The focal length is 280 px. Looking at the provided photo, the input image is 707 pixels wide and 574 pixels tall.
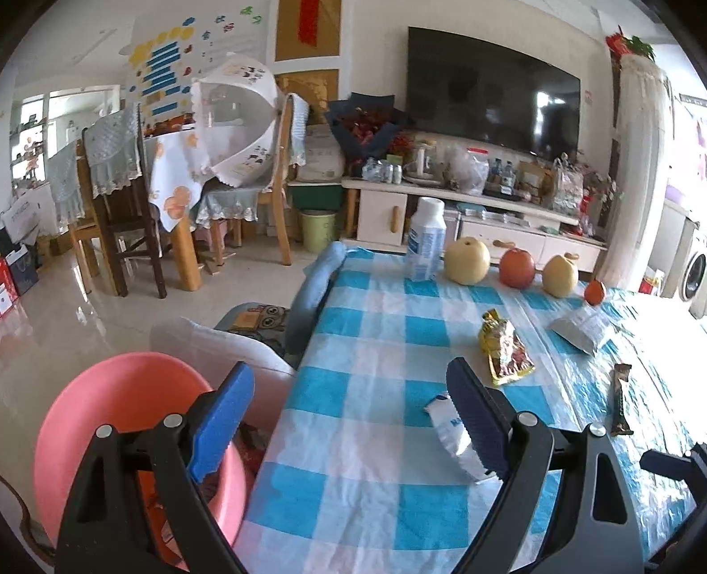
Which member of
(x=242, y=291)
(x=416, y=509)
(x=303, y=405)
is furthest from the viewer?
(x=242, y=291)

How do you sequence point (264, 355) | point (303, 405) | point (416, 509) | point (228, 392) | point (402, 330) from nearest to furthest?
point (228, 392)
point (416, 509)
point (303, 405)
point (264, 355)
point (402, 330)

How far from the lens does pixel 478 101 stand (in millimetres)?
1208

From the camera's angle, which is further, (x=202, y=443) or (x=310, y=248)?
(x=310, y=248)

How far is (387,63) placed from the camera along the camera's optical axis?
1.20 metres

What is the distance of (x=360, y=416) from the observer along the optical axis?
225 millimetres

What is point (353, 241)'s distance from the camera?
58.42 inches

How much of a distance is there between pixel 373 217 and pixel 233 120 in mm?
915

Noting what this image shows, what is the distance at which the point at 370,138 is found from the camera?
124.0 cm

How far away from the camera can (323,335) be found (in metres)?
0.32

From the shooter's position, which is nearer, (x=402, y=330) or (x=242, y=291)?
(x=402, y=330)

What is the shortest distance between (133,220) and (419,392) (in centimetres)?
135.0

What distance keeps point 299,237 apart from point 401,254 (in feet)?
2.13

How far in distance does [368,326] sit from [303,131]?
1317 millimetres

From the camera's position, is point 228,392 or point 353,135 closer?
point 228,392

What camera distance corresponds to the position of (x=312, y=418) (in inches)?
8.65

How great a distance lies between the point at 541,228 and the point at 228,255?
1889mm

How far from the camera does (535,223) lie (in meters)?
1.33

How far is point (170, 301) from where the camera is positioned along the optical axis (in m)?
1.12

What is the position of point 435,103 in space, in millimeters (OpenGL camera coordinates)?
(472, 1051, -1265)

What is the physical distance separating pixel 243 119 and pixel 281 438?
1425 mm

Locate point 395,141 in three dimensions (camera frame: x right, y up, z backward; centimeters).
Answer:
(23.9, 82.5, -138.3)

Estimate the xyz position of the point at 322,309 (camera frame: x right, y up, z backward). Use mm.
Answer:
(-43, -32, -378)
